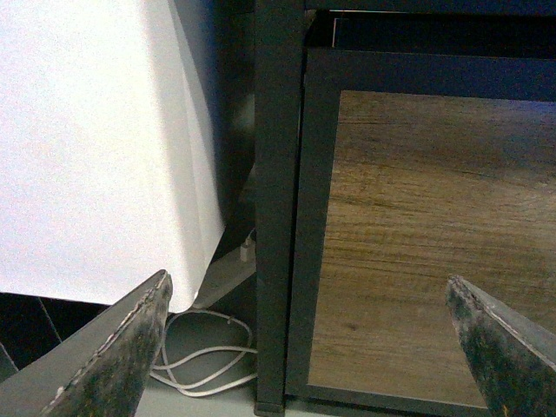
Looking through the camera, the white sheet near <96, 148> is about twenty-four centimetres away.
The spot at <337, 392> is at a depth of fifty-three centimetres.
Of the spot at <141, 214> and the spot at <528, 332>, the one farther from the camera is the spot at <141, 214>.
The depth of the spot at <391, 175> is thirty-two centimetres.
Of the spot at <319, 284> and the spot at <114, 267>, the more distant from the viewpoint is the spot at <319, 284>.
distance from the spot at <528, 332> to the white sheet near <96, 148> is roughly twenty-six centimetres
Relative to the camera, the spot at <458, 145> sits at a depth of thirty centimetres.
